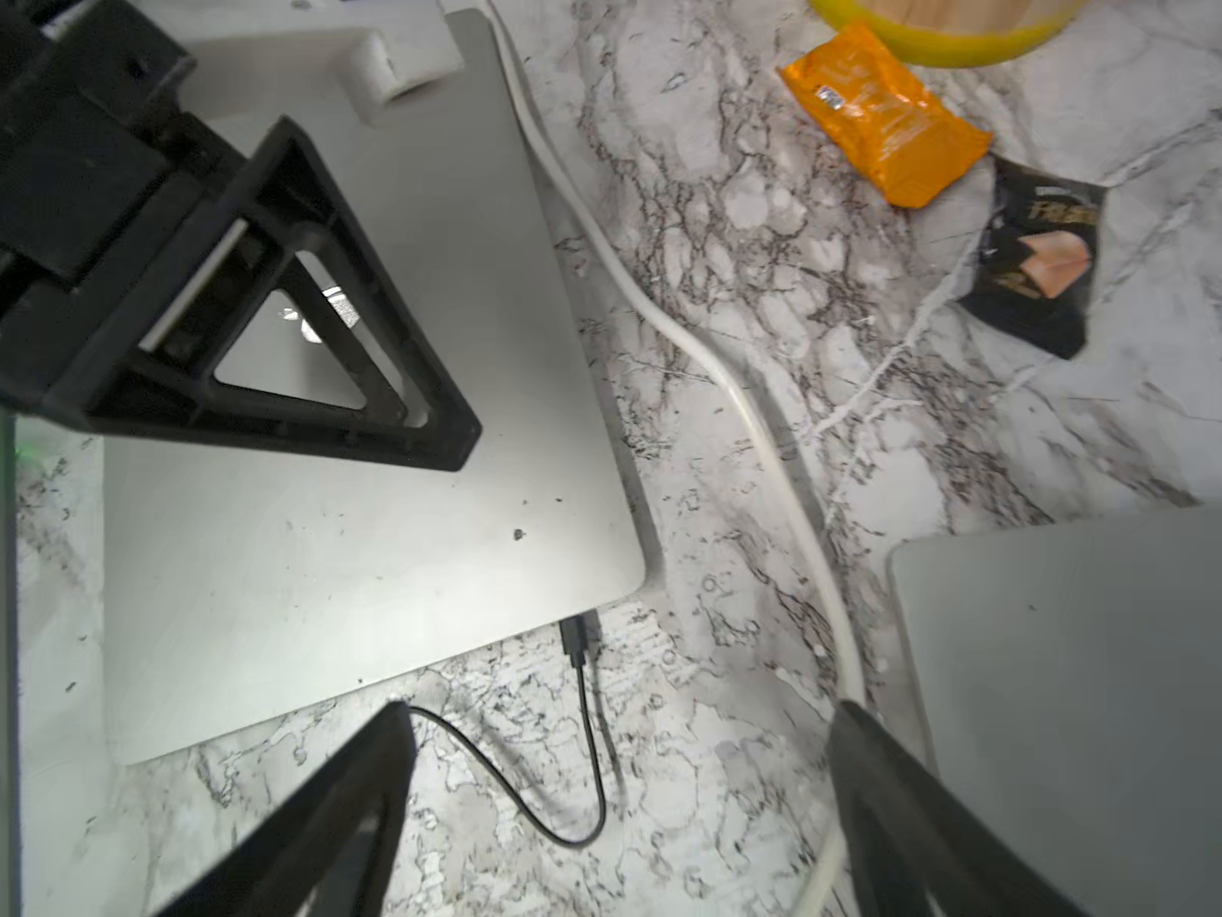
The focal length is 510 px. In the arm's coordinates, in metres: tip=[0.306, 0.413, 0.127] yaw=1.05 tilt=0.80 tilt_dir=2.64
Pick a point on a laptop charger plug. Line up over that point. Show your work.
Laptop charger plug: pixel (579, 634)
Going straight down, the gripper lands at: (633, 684)
Offset right in the image ≈ -0.021 m
Offset up in the image ≈ 0.017 m
Image right, in the arm's axes = (cos(yaw), sin(yaw)) = (cos(1.05), sin(1.05)) = (0.498, 0.867)
Image up, in the arm's axes = (-sin(yaw), cos(yaw)) = (-0.867, 0.498)
Move = offset right × image right + offset up × image up = -0.021 × (0.498, 0.867) + 0.017 × (-0.867, 0.498) = (-0.025, -0.010) m
Goal = tip + move = (0.306, 0.413) + (-0.025, -0.010) = (0.281, 0.403) m
Length of the move = √((-0.025)² + (-0.010)²) = 0.027 m
Lined up before moving (within 0.02 m)? 0.027 ≥ 0.02, so no
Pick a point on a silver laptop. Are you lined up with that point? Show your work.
Silver laptop: pixel (354, 572)
Going straight down, the gripper lands at: (633, 684)
Offset right in the image ≈ -0.111 m
Offset up in the image ≈ 0.037 m
Image right, in the arm's axes = (cos(yaw), sin(yaw)) = (cos(1.05), sin(1.05)) = (0.498, 0.867)
Image up, in the arm's axes = (-sin(yaw), cos(yaw)) = (-0.867, 0.498)
Move = offset right × image right + offset up × image up = -0.111 × (0.498, 0.867) + 0.037 × (-0.867, 0.498) = (-0.087, -0.078) m
Goal = tip + move = (0.306, 0.413) + (-0.087, -0.078) = (0.219, 0.335) m
Length of the move = √((-0.087)² + (-0.078)²) = 0.117 m
Lined up (within 0.02 m)? 0.117 ≥ 0.02, so no
